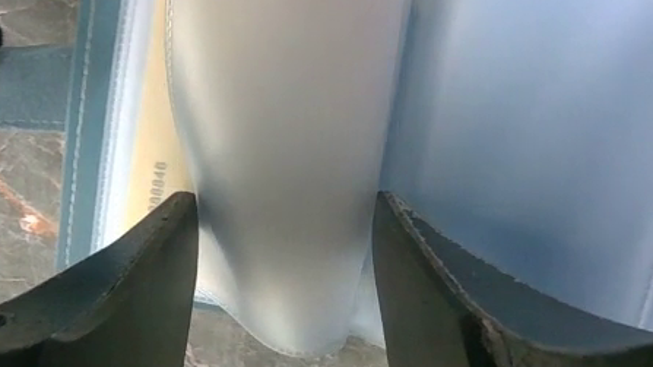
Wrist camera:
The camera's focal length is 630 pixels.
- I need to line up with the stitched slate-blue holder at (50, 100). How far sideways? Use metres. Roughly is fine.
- Left by 0.07 m.
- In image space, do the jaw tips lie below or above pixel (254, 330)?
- Above.
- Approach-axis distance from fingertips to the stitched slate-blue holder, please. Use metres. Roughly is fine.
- Roughly 0.04 m.
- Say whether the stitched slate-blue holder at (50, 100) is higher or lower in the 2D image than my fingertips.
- Higher.
